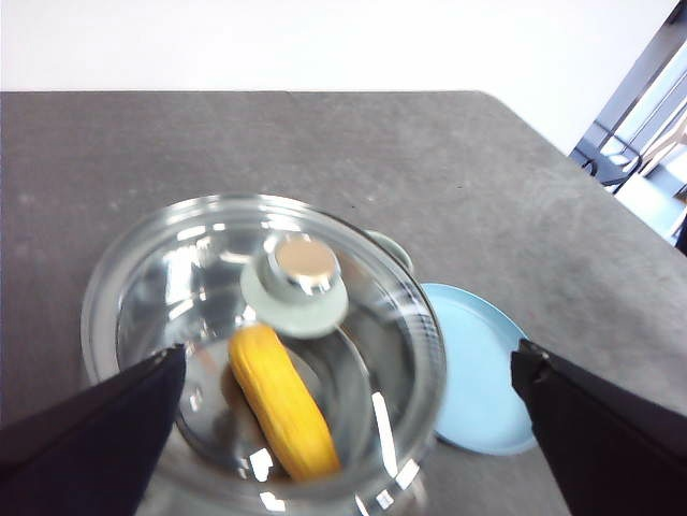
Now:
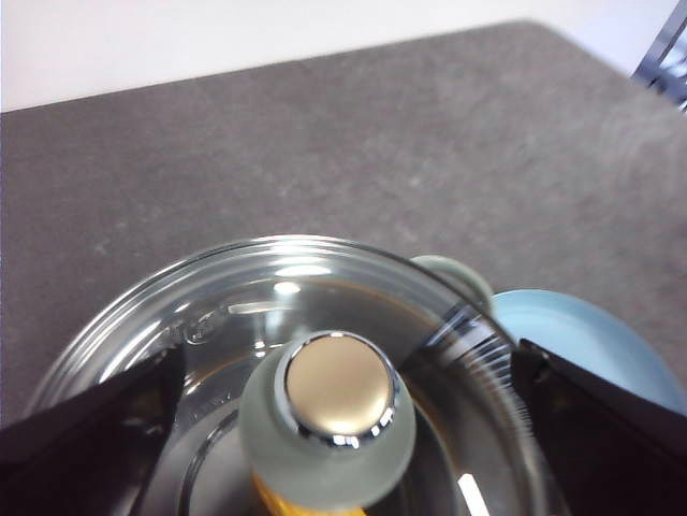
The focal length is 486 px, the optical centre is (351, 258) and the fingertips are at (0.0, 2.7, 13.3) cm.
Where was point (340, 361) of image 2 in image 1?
[307, 252]
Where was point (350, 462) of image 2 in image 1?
[304, 311]
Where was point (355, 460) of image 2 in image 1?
[307, 311]
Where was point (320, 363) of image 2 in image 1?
[296, 250]
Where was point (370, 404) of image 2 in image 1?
[321, 274]
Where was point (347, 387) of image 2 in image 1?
[310, 264]
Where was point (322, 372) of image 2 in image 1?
[296, 255]
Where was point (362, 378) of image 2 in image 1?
[318, 262]
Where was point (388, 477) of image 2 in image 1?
[325, 323]
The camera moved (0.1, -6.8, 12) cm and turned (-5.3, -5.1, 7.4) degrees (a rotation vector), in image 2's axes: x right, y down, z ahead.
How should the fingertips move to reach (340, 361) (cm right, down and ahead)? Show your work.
Match in image 1: (307, 252)
Lens distortion: small
Corrected for the turn = (307, 252) rotated by (5.3, 5.1, -7.4) degrees = (347, 210)
Parallax in y = 210 - 361 = -151 px
Pixels from centre = 210 - 258 = -48 px
Depth = (focal length · move down - pixels from centre · move ahead) / parallax = (486 · (-6.8) - (-48) · 12) / (-151) = (-3304.8 - (-576)) / (-151) = -2728.8 / (-151) = 18.1 cm
Right of the camera = (x - centre x) · depth / focal length = (340 - 351) · 18.1 / 486 = -0.4 cm
Down from the camera = (y - centre y) · depth / focal length = (361 - 258) · 18.1 / 486 = 3.8 cm
Offset = (right, down, depth) - fingertips = (-0.4, 3.8, 18.1) - (0.0, 2.7, 13.3) = (-0.4, 1.1, 4.8) cm
Between the fingers? no
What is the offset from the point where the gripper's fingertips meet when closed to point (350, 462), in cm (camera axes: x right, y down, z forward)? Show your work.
Match in image 1: (304, 311)
Lens distortion: small
Corrected for the turn = (304, 311) rotated by (5.3, 5.1, -7.4) degrees = (352, 269)
Parallax in y = 269 - 462 = -193 px
Pixels from centre = 269 - 258 = 11 px
Depth = (focal length · move down - pixels from centre · move ahead) / parallax = (486 · (-6.8) - 11 · 12) / (-193) = (-3304.8 - 132) / (-193) = -3436.8 / (-193) = 17.8 cm
Right of the camera = (x - centre x) · depth / focal length = (350 - 351) · 17.8 / 486 = 0.0 cm
Down from the camera = (y - centre y) · depth / focal length = (462 - 258) · 17.8 / 486 = 7.5 cm
Offset = (right, down, depth) - fingertips = (0.0, 7.5, 17.8) - (0.0, 2.7, 13.3) = (0.0, 4.8, 4.5) cm
Between the fingers? no
